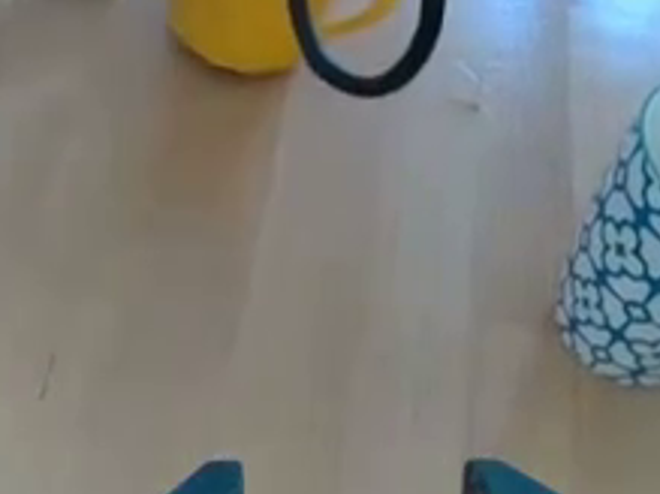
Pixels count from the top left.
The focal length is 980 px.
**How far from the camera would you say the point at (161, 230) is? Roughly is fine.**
about 41 centimetres

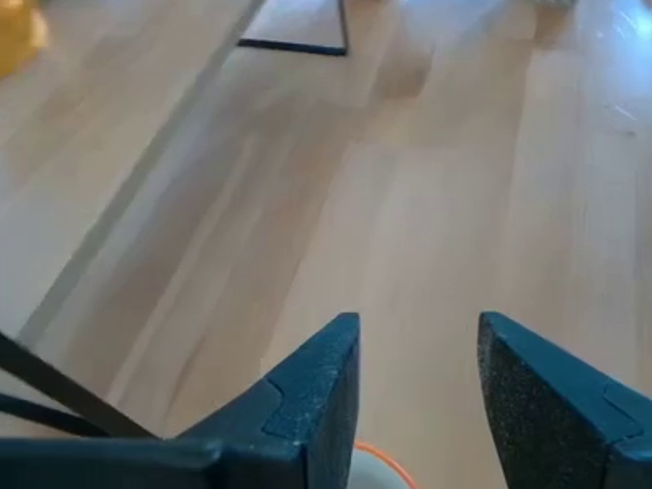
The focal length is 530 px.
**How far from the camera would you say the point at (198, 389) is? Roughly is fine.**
about 35 centimetres

